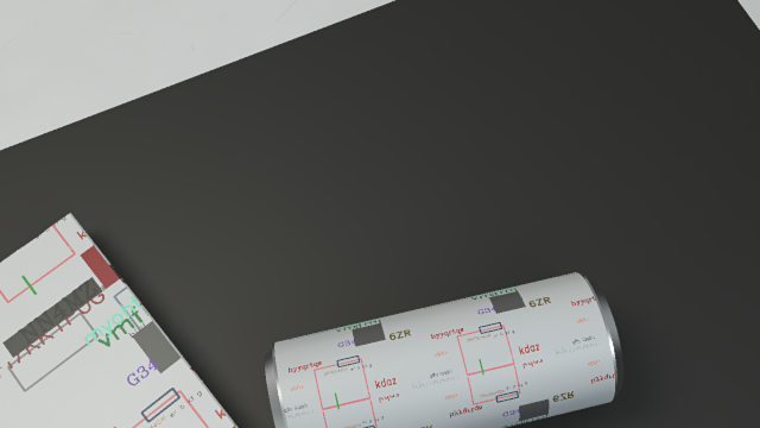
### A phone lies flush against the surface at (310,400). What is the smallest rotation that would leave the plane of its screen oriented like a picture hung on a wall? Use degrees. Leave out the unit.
77

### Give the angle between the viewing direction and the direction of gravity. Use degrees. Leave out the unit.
25

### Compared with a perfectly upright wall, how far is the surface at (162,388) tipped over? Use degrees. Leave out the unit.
90

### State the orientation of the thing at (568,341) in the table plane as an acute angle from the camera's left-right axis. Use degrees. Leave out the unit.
13

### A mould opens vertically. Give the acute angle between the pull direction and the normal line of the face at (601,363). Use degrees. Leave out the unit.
38

